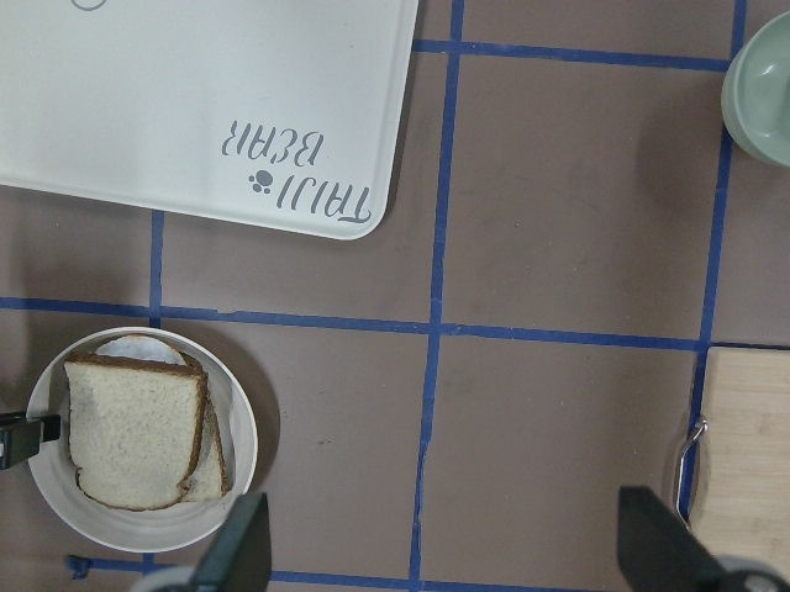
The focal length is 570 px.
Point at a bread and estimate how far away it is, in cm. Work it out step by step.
Pixel: (136, 437)
Edge pixels: (70, 426), (200, 442)
Size in the image = √((200 - 70)² + (442 - 426)²) = 131 px
Real size ≈ 10.6 cm
Depth = focal length × real size / size in the image = 570 × 10.6 / 131 = 46.1 cm
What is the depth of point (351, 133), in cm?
48.4
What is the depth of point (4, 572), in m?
0.53
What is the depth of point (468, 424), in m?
0.51
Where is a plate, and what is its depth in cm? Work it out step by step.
Pixel: (168, 529)
Edge pixels: (142, 328), (142, 551)
Size in the image = 551 - 328 = 223 px
Real size ≈ 20.0 cm
Depth = focal length × real size / size in the image = 570 × 20.0 / 223 = 51.1 cm
